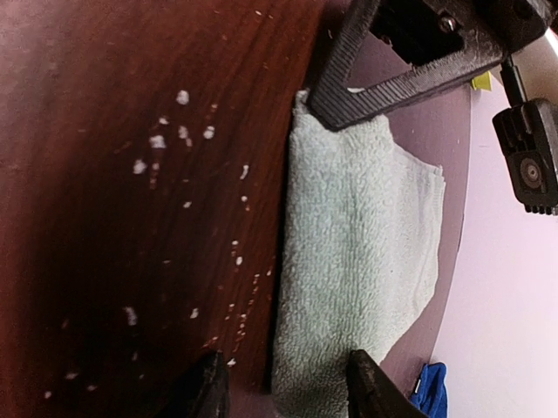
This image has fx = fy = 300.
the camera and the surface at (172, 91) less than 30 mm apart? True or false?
False
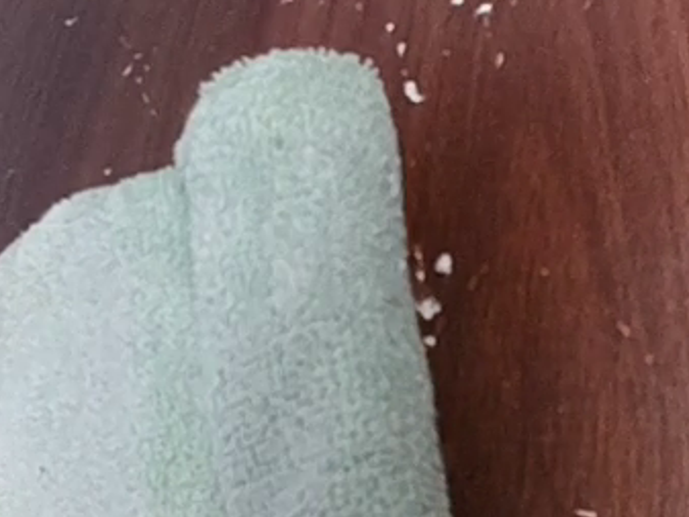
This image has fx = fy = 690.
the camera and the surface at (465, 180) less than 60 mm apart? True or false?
False
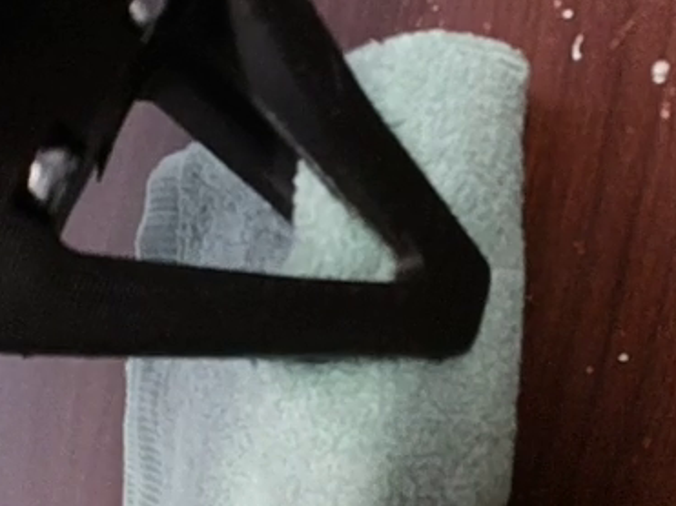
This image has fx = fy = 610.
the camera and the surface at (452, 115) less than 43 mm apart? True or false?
False
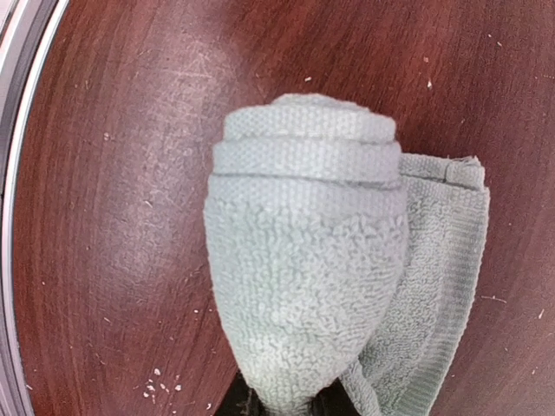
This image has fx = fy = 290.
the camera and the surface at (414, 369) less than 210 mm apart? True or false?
True
